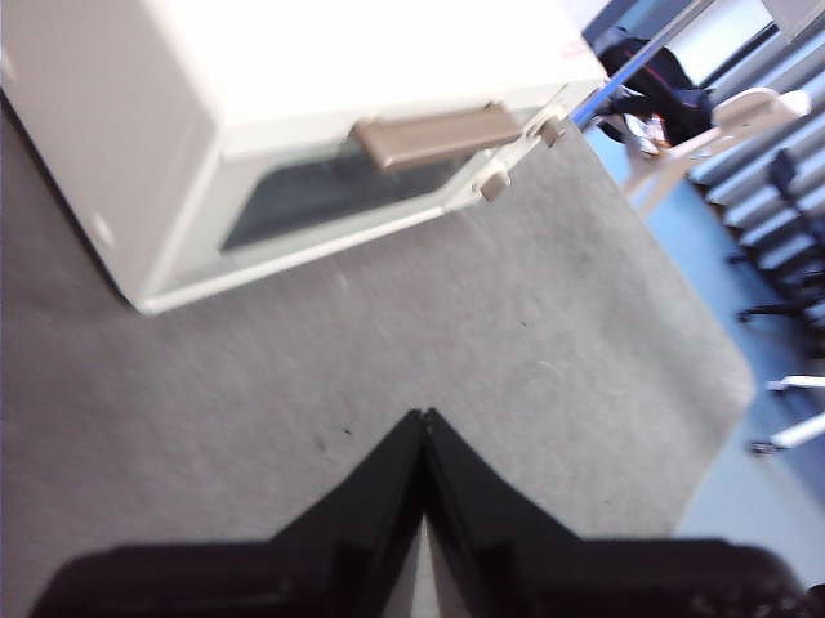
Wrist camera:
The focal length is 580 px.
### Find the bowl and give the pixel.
can't see any bowl

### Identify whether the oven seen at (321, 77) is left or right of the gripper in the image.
left

